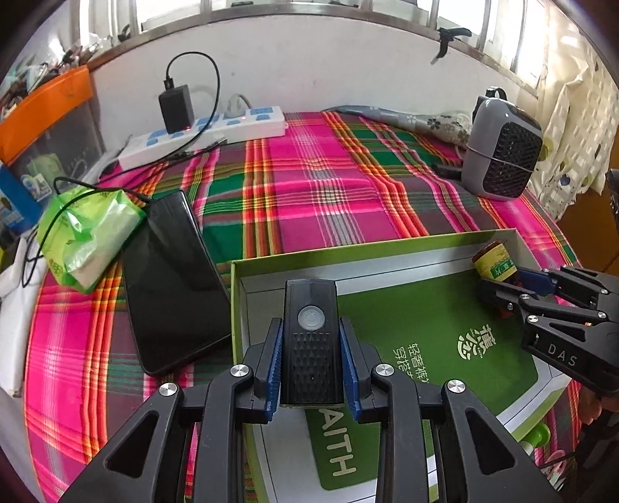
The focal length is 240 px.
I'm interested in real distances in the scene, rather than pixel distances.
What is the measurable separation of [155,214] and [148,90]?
1.052 feet

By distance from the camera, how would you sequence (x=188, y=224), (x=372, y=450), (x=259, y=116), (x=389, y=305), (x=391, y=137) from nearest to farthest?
1. (x=372, y=450)
2. (x=389, y=305)
3. (x=188, y=224)
4. (x=259, y=116)
5. (x=391, y=137)

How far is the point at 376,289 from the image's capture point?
0.508 ft

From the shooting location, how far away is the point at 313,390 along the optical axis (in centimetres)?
9.0

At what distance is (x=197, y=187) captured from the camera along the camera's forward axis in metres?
0.218

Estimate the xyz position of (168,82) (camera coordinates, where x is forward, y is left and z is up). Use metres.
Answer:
(0.213, 0.192, 0.247)

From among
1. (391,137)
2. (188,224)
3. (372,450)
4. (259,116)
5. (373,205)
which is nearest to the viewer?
(372,450)

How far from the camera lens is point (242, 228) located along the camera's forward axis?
0.184 metres

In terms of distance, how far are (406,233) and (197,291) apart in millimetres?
168

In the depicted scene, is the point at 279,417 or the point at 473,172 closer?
the point at 279,417

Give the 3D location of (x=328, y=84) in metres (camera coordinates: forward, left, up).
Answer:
(0.335, -0.035, 0.317)

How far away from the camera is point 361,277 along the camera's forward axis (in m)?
0.157

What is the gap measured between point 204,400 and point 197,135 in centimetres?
30.2

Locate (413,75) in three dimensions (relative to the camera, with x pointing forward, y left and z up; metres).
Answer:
(0.318, -0.200, 0.359)

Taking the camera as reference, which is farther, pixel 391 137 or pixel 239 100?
pixel 391 137

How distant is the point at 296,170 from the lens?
0.773ft

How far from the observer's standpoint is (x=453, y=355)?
12.7cm

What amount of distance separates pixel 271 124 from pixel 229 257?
210 mm

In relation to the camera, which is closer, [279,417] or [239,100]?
[279,417]

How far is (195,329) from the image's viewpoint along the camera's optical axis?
0.128m

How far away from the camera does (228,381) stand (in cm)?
7.0

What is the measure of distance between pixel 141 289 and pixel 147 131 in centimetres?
38.8

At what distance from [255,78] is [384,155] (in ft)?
0.856
